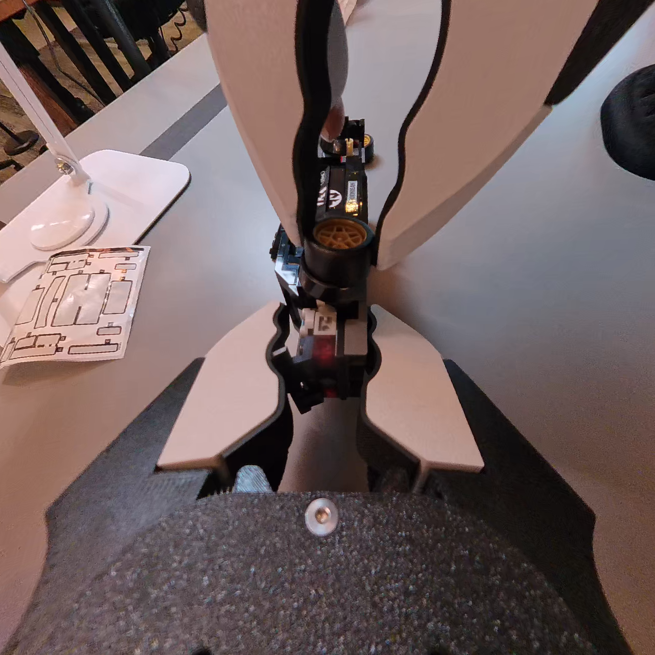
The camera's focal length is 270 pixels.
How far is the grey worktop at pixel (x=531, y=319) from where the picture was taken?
~0.167 meters.
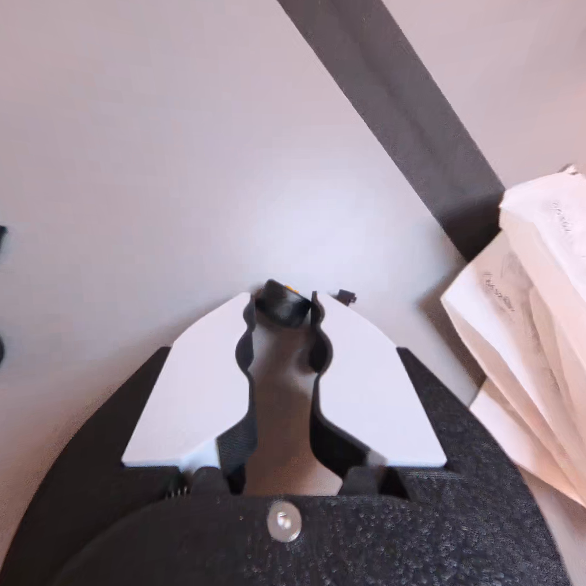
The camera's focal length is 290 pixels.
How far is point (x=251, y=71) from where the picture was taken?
~0.151 meters.
